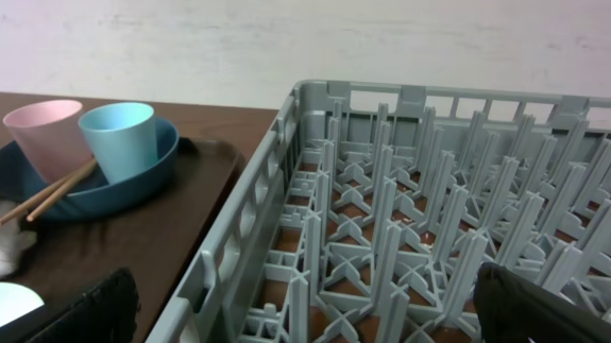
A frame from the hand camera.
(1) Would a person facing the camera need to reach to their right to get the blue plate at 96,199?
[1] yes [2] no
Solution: 1
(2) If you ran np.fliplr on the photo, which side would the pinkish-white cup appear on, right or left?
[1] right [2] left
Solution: 1
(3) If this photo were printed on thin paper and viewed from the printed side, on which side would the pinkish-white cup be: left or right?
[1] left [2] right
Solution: 1
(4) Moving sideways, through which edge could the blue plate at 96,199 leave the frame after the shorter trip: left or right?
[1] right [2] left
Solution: 2
